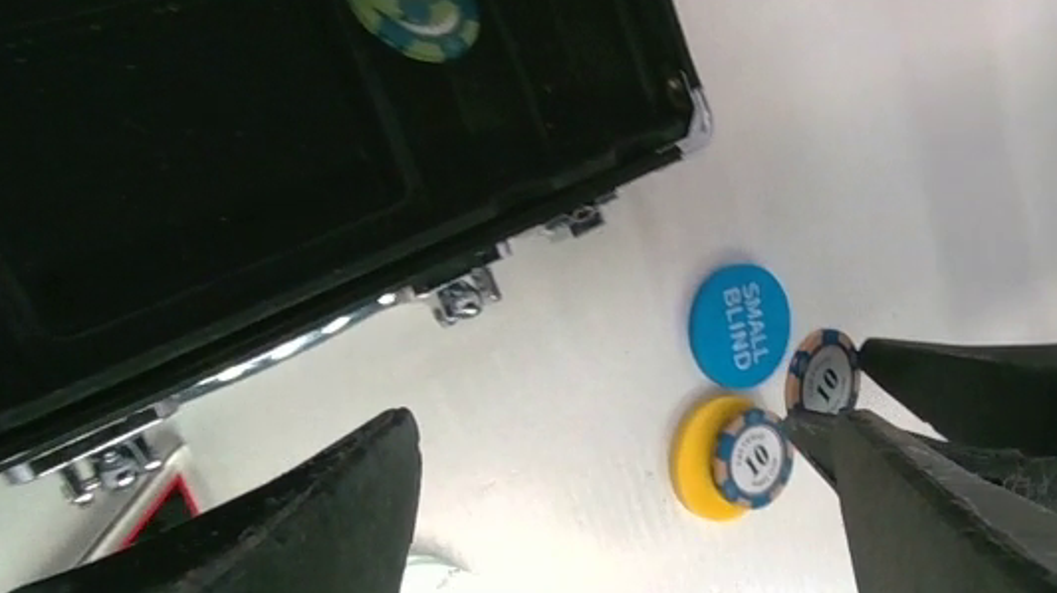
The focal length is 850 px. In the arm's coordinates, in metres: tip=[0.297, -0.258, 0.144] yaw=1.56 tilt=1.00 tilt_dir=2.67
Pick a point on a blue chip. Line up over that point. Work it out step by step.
Blue chip: at (738, 314)
Spot straight below the gripper: (372, 372)
Error right in the image ≈ 0.143 m
Error up in the image ≈ 0.016 m
Image right, in the arm's axes = (cos(yaw), sin(yaw)) = (cos(1.56), sin(1.56)) = (0.011, 1.000)
Image up, in the arm's axes = (-sin(yaw), cos(yaw)) = (-1.000, 0.011)
Move = error right * image right + error up * image up = 0.143 * (0.011, 1.000) + 0.016 * (-1.000, 0.011) = (-0.014, 0.143) m
Target = tip + move = (0.297, -0.258) + (-0.014, 0.143) = (0.283, -0.115) m
Distance to move = sqrt((-0.014)^2 + 0.143^2) = 0.144 m
Lined up before moving (within 0.02 m)? 0.144 >= 0.02, so no
